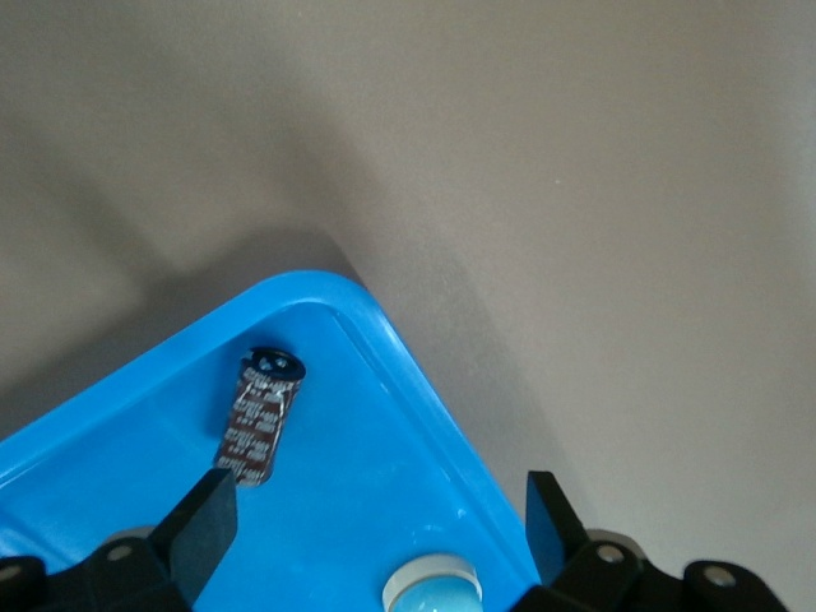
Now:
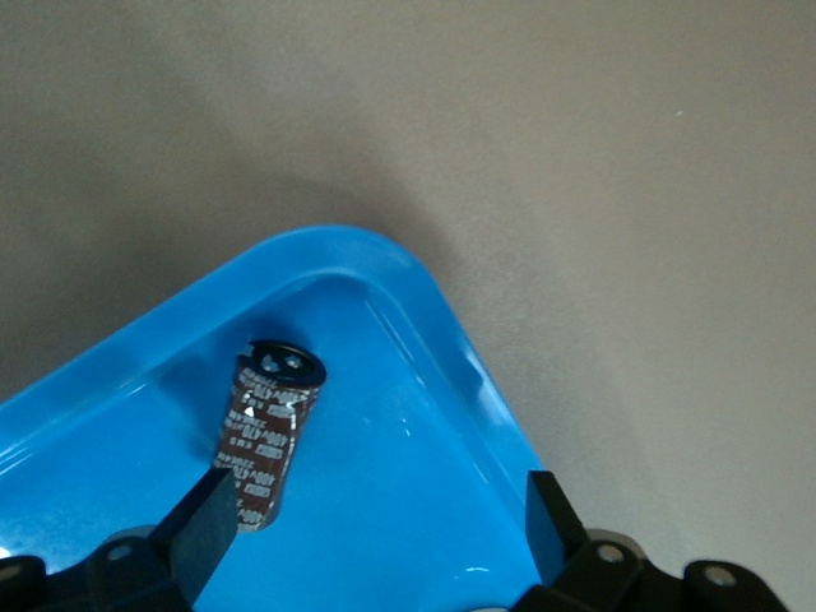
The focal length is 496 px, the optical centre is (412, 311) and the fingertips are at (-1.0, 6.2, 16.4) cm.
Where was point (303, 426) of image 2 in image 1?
[289, 408]
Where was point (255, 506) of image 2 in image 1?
[255, 467]
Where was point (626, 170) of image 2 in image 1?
[521, 221]
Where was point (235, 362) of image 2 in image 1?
[240, 363]
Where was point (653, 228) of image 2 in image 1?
[545, 262]
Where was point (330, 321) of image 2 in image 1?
[308, 332]
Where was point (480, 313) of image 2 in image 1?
[419, 324]
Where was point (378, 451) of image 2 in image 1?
[347, 429]
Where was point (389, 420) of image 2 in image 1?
[356, 405]
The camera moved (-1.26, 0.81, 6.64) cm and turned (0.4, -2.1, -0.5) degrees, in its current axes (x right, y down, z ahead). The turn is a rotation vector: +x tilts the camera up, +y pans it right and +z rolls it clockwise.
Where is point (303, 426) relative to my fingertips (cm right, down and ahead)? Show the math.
Same point in image 1: (289, 408)
Lens distortion: small
Corrected for the turn = (289, 408) rotated by (-0.4, 2.1, 0.5) degrees = (307, 410)
Shift in y = 410 - 426 = -16 px
Pixels from centre = 410 - 311 = 99 px
Depth = (focal length × move down - pixels from centre × move ahead) / shift = (496 × 0.81 - 99 × 6.64) / (-16) = (401.76 - 657.36) / (-16) = -255.6 / (-16) = 16.0 cm
Right of the camera = (x - centre x) × depth / focal length = (303 - 412) × 16.0 / 496 = -3.5 cm
Down from the camera = (y - centre y) × depth / focal length = (426 - 311) × 16.0 / 496 = 3.7 cm
Offset = (right, down, depth) - fingertips = (-3.5, 3.7, 16.0) - (-1.0, 6.2, 16.4) = (-2.5, -2.5, -0.4) cm
Is that point where the fingertips would close? no
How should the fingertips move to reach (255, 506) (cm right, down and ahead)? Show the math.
Same point in image 1: (255, 467)
Lens distortion: small
Corrected for the turn = (255, 467) rotated by (-0.4, 2.1, 0.5) degrees = (273, 468)
Shift in y = 468 - 506 = -38 px
Pixels from centre = 468 - 311 = 157 px
Depth = (focal length × move down - pixels from centre × move ahead) / shift = (496 × 0.81 - 157 × 6.64) / (-38) = (401.76 - 1042.48) / (-38) = -640.72 / (-38) = 16.9 cm
Right of the camera = (x - centre x) × depth / focal length = (255 - 412) × 16.9 / 496 = -5.3 cm
Down from the camera = (y - centre y) × depth / focal length = (506 - 311) × 16.9 / 496 = 6.6 cm
Offset = (right, down, depth) - fingertips = (-5.3, 6.6, 16.9) - (-1.0, 6.2, 16.4) = (-4.3, 0.4, 0.5) cm
Is that point where the fingertips would close? maybe
